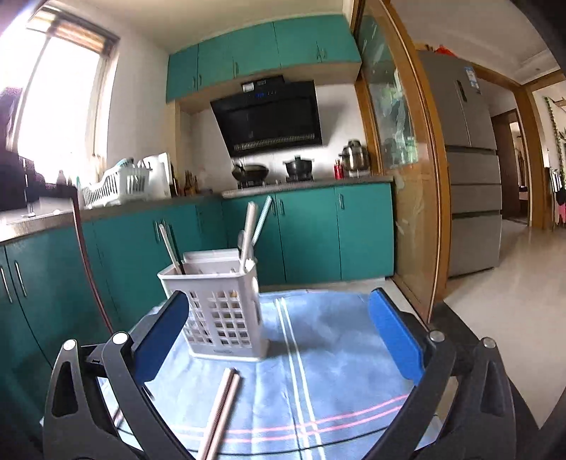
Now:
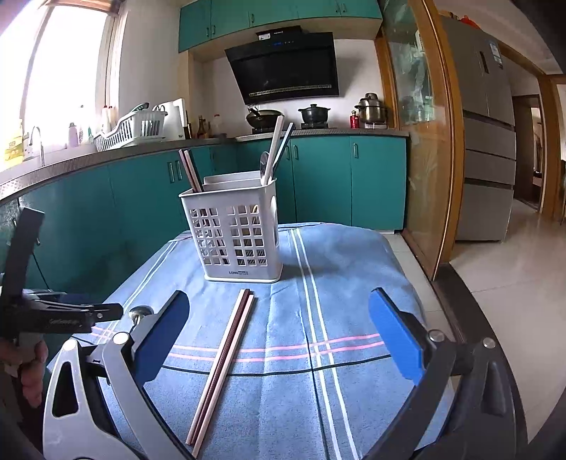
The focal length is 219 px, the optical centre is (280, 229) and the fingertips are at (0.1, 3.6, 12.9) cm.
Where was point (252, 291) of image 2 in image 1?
[237, 370]
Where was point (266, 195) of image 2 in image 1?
[246, 280]
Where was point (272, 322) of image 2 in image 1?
[258, 403]
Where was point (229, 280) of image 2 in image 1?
[215, 357]
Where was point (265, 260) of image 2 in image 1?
[248, 341]
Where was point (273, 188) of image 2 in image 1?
[253, 270]
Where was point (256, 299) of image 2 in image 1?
[242, 379]
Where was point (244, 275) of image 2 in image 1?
[229, 353]
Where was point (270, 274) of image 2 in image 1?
[255, 353]
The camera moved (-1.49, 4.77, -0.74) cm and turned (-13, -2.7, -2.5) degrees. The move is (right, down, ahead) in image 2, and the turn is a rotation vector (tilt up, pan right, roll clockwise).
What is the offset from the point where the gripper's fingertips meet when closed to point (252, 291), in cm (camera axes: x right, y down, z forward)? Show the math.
Same point in image 1: (237, 370)
Lens distortion: too large to triangulate
Depth ≈ 33.1 cm
Right of the camera ≈ -4.4 cm
Down from the camera ≈ 9.7 cm
From the fingertips = (right, down, depth) - fingertips = (-4.4, 9.7, 33.1) - (0.1, 3.6, 12.9) = (-4.5, 6.1, 20.2) cm
Would the fingertips close on that exact spot? no
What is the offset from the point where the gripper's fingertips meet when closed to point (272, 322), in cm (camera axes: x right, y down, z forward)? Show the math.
Same point in image 1: (258, 403)
Lens distortion: too large to triangulate
Depth ≈ 26.5 cm
Right of the camera ≈ -1.0 cm
Down from the camera ≈ 12.0 cm
From the fingertips = (right, down, depth) - fingertips = (-1.0, 12.0, 26.5) - (0.1, 3.6, 12.9) = (-1.1, 8.4, 13.6) cm
Would the fingertips close on that exact spot? no
